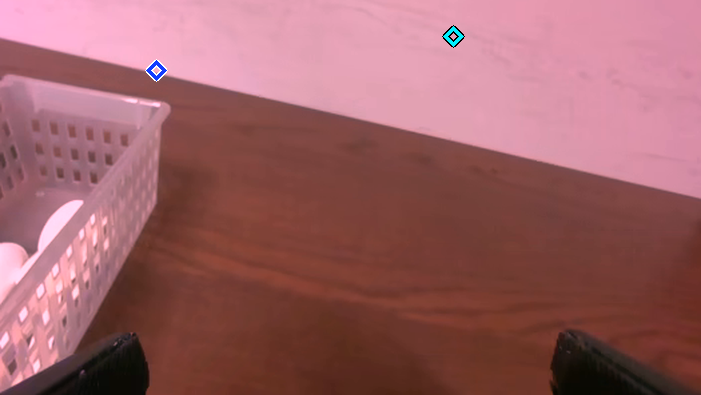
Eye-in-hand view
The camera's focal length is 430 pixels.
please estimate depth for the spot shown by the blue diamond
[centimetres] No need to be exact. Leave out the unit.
59

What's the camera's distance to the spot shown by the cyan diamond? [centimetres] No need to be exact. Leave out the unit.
55

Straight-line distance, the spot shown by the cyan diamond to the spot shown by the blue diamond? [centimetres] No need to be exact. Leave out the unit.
40

